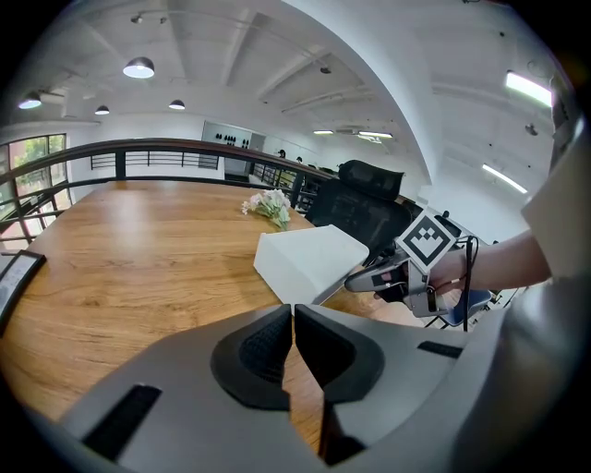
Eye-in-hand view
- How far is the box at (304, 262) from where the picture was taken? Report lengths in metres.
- About 0.22 meters
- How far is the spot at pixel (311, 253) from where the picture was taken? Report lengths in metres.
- About 0.25 meters
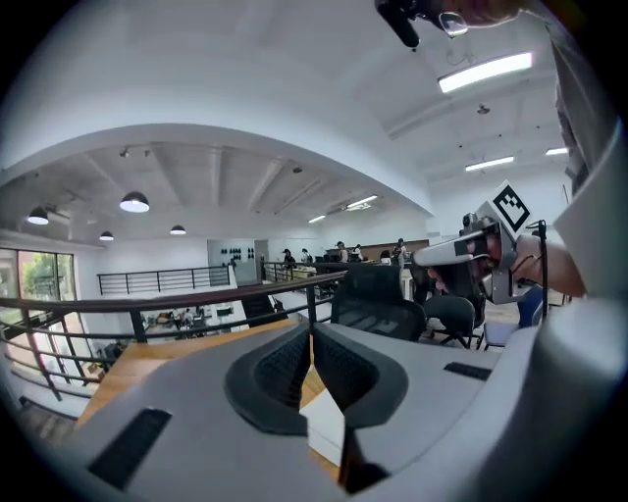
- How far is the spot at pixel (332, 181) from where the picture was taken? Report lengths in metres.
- About 3.90 meters
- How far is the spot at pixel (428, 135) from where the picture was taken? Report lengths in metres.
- About 2.04 meters
